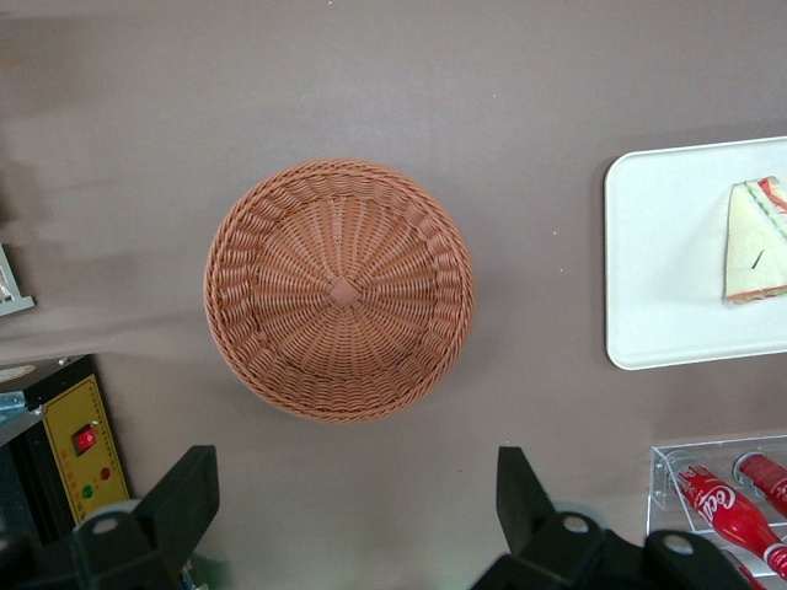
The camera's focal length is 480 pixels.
Prompt: Tell me whether the jaws would still fall short of the basket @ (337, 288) once pushed 50 cm along their axis. Return a boolean.
Response: false

Prompt: Horizontal and vertical move so the jaws point at the basket?
Response: left 6 cm / up 0 cm

